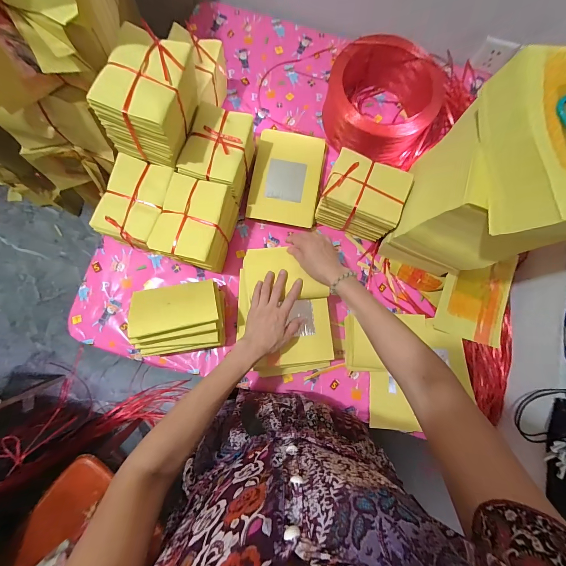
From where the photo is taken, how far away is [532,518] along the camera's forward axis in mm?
205

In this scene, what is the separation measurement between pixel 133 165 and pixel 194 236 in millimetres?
198

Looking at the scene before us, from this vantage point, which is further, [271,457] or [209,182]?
[209,182]

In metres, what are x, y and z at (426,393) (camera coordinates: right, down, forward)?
(0.177, 0.136, 0.342)

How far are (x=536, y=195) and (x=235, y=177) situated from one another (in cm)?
48.5

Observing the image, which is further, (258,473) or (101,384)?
(101,384)

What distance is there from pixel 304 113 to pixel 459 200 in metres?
0.517

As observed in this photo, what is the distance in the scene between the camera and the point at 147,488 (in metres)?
0.300

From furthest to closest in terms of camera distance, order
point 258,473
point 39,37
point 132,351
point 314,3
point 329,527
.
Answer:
point 314,3 > point 132,351 > point 39,37 > point 258,473 > point 329,527

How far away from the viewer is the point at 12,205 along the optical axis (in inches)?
55.51

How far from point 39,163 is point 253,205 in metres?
0.585

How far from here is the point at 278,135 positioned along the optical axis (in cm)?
68.6

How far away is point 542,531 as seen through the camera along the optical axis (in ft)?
0.646

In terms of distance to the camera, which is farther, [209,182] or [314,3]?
[314,3]

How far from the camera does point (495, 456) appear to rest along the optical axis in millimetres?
248

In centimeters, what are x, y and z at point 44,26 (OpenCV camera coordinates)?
(-36.8, -39.6, 42.7)

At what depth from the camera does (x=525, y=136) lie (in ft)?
1.165

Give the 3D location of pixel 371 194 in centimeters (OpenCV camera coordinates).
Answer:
(18.1, -18.2, 56.6)

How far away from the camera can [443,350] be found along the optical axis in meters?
0.623

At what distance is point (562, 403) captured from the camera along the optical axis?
489 mm

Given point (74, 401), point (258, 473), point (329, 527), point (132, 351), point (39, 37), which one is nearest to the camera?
point (329, 527)

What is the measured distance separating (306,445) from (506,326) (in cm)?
58.8

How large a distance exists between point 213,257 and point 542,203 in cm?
52.0
